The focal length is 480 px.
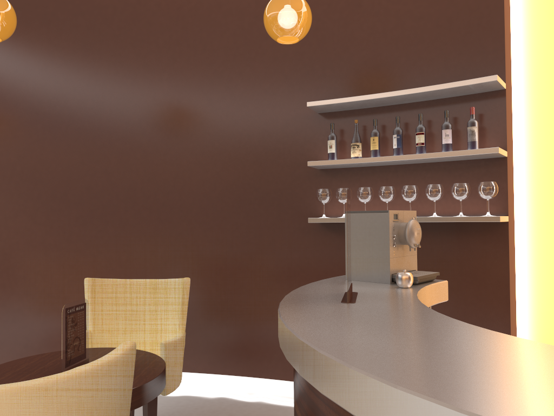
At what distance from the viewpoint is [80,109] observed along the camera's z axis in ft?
14.1

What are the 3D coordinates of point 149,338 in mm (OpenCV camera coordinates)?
(-891, 913, 3354)

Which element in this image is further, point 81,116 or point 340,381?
point 81,116

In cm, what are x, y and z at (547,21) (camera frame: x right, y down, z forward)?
(207, -143, 368)

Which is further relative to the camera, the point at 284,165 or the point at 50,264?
the point at 50,264

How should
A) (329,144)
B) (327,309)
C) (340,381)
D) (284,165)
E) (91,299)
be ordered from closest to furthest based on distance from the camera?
(340,381) → (327,309) → (91,299) → (329,144) → (284,165)

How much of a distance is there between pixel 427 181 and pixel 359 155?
0.52 metres

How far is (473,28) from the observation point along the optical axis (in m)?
3.27

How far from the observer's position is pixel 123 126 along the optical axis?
426 cm

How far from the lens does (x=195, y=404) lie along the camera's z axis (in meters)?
3.66

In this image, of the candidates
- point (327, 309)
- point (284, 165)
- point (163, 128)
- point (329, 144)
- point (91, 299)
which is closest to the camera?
point (327, 309)

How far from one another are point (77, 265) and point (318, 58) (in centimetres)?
274

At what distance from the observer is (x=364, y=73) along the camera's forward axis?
3663 mm

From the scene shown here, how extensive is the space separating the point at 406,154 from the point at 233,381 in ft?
7.79

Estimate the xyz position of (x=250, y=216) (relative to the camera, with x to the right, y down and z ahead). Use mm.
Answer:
(-223, 74, 3997)

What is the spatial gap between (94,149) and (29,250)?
1.08 metres

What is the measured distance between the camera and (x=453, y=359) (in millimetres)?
1028

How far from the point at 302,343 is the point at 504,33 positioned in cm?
283

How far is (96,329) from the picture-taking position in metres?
3.23

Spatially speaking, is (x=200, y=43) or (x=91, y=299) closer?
(x=91, y=299)

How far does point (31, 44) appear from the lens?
4.35 m

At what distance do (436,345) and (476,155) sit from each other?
7.28 feet

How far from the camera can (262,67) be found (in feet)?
13.1
